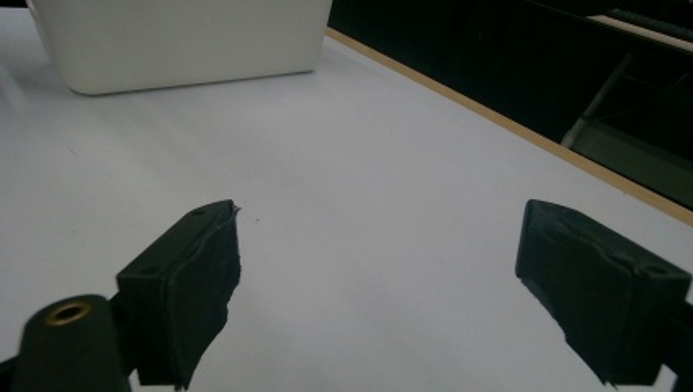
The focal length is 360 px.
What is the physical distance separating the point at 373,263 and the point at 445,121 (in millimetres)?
256

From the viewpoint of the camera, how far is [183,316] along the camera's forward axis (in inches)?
2.61

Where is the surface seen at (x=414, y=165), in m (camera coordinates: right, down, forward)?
(0.064, -0.028, 0.330)

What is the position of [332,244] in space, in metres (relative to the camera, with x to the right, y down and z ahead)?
(-0.009, 0.032, 0.232)

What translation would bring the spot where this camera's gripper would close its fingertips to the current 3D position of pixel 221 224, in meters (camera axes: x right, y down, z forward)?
(-0.038, 0.000, -0.030)

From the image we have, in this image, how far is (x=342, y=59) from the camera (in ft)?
1.685

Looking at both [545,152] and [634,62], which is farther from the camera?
[634,62]

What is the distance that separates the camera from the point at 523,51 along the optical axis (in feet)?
4.968

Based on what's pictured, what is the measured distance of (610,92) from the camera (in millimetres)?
1410

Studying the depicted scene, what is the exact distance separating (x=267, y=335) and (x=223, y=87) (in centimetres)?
28.0

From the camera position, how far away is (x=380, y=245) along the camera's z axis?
240 millimetres

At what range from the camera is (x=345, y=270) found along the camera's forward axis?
0.714 ft

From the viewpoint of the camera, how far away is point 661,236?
1.064 ft

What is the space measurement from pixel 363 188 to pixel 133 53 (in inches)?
8.94

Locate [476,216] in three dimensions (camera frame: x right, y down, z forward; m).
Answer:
(0.106, 0.017, 0.289)

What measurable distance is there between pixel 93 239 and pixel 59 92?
0.182 m

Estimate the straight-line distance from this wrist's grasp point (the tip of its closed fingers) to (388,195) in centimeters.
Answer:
17.5

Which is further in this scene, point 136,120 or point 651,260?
point 136,120

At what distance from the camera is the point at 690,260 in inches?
11.91

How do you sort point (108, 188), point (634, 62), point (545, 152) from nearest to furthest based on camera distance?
point (108, 188)
point (545, 152)
point (634, 62)

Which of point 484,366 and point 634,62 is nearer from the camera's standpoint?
point 484,366

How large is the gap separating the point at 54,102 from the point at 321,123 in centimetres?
22.2

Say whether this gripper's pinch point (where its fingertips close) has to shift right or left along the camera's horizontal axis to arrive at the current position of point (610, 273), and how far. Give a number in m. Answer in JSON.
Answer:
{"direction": "right", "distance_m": 0.041}

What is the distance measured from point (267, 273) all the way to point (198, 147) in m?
0.133

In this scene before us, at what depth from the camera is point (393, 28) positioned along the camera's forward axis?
5.136 ft

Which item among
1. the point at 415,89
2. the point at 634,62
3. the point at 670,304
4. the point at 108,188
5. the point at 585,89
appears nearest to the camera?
the point at 670,304

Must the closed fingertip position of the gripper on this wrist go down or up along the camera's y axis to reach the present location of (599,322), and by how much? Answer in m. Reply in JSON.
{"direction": "down", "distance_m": 0.019}
